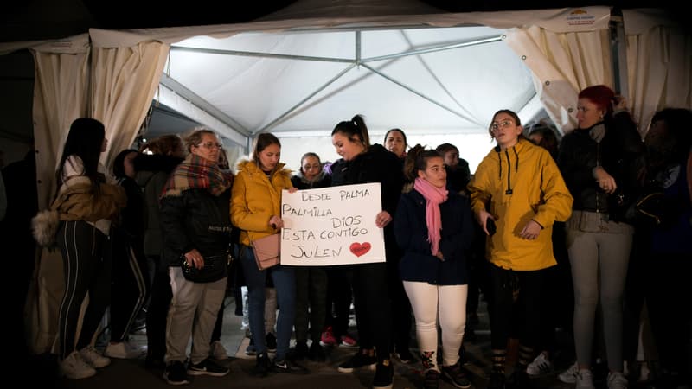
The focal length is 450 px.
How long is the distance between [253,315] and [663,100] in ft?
10.9

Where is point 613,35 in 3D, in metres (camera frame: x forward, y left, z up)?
(3.51, -2.08, 1.24)

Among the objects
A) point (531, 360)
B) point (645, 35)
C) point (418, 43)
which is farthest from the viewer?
point (418, 43)

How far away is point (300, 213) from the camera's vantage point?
3.14 meters

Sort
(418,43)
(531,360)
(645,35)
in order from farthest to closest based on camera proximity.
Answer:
(418,43) > (645,35) > (531,360)

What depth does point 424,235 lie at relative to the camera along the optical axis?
284 centimetres

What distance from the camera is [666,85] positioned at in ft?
10.8

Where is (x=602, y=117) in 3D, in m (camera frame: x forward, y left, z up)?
(2.93, -1.66, 0.50)

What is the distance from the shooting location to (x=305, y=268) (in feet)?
11.4

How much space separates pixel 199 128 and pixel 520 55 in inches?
98.4

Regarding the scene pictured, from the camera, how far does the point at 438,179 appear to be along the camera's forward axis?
2900mm

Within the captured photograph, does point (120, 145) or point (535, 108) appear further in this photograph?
point (535, 108)

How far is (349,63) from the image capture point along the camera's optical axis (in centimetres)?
607

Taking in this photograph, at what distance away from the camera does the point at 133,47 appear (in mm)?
3766

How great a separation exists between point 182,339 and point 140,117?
1.89 meters

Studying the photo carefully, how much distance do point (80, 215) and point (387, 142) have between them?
2.52 meters

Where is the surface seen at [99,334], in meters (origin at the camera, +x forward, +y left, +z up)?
(3.99, 2.17, -1.24)

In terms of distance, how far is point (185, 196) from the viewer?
9.70 ft

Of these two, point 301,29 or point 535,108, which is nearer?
point 301,29

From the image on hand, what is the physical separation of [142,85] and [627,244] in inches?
149

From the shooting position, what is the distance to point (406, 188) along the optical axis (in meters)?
3.01

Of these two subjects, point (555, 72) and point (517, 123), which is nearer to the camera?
point (517, 123)

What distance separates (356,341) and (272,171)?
5.93ft
